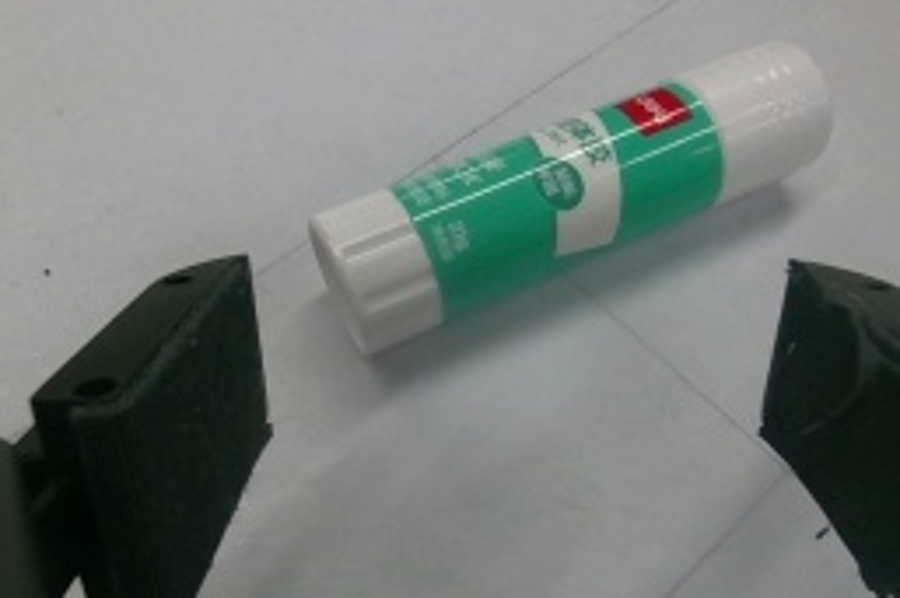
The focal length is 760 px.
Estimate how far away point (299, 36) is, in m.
0.175
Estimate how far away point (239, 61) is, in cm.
17.1
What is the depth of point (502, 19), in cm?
17.8
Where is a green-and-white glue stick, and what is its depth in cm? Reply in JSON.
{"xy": [485, 225], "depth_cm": 12.5}
